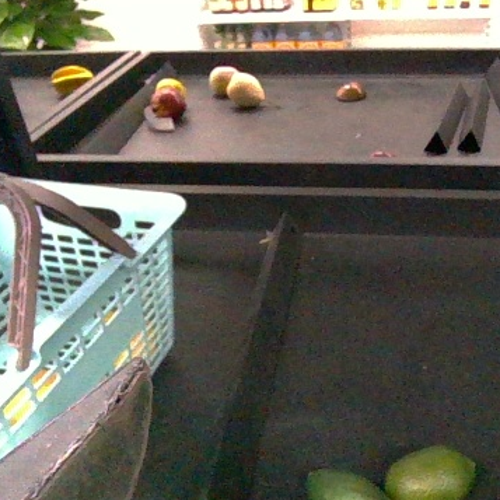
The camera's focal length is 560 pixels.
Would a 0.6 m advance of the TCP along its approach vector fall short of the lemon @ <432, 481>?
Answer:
no
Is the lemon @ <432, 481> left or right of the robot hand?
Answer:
right
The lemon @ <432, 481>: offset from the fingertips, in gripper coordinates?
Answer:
right: 0.077 m, down: 0.343 m, forward: 0.247 m
